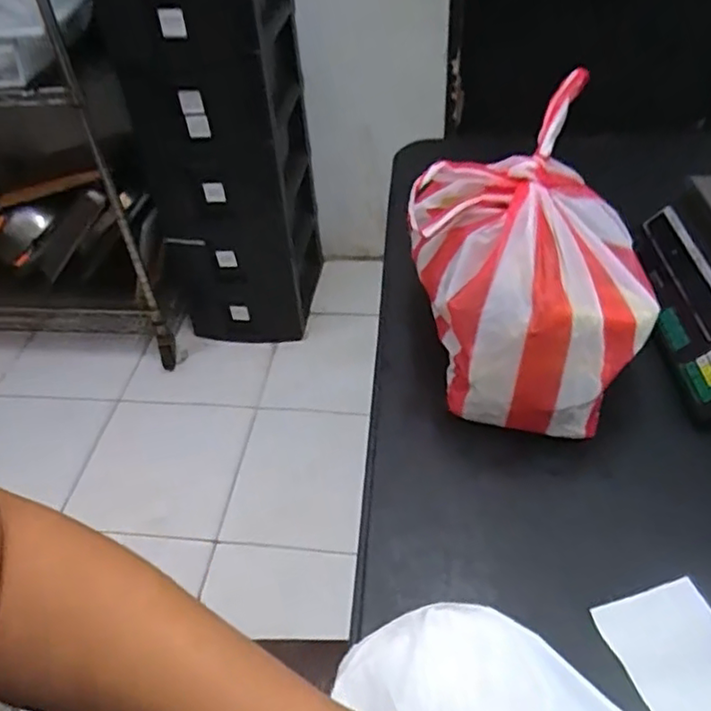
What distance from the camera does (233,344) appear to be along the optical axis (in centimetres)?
193.6

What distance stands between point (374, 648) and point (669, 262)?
0.665 metres

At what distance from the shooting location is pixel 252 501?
1.563 meters

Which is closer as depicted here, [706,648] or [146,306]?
[706,648]

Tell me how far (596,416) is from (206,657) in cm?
54.6

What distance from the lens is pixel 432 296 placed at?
71.2 cm

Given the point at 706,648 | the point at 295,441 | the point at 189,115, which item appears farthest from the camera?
the point at 295,441

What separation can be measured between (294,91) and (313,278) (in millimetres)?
558

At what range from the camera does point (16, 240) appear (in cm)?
185.5

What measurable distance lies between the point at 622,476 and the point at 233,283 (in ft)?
4.374

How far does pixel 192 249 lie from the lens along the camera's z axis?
1.723m

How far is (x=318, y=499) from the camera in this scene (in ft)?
5.049

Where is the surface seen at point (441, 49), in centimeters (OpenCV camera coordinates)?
(22.5, -79.5, 167.0)

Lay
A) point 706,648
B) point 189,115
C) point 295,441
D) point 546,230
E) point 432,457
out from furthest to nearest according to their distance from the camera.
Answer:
point 295,441 > point 189,115 > point 432,457 > point 546,230 > point 706,648

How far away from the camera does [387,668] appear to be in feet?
1.292

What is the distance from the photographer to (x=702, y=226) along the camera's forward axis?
32.47 inches

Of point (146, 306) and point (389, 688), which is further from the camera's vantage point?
point (146, 306)

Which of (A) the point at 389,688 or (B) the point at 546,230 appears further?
(B) the point at 546,230

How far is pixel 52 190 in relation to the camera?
1.753 m

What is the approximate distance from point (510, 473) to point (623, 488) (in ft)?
0.366

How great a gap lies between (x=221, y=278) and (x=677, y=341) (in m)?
1.296

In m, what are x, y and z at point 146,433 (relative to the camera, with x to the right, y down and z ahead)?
(-0.556, 0.208, 1.706)

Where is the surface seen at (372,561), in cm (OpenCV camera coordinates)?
(1.6, 20.5, 64.0)
